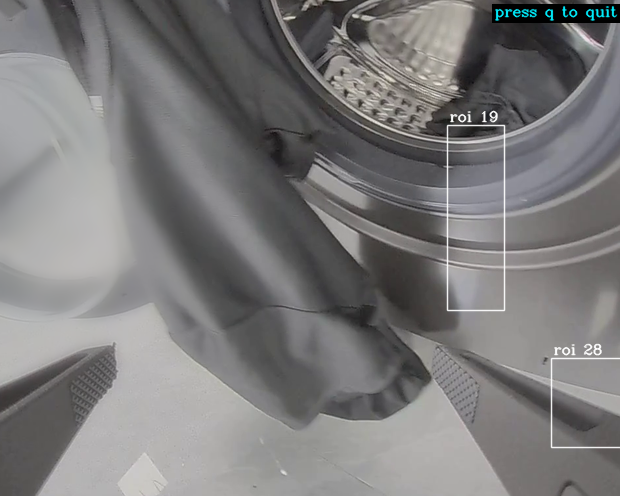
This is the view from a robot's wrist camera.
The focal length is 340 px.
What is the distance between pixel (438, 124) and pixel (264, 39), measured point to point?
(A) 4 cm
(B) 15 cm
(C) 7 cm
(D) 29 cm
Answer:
D
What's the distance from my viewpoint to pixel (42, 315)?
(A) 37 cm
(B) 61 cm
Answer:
A
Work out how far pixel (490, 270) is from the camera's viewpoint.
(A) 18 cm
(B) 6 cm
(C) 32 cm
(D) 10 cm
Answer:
C
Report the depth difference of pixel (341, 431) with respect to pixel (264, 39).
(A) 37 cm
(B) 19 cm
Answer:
B
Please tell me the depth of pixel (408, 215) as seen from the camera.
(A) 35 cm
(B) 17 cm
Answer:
A
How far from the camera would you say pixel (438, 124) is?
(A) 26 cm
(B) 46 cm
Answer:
B
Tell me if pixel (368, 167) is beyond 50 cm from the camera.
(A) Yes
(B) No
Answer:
B
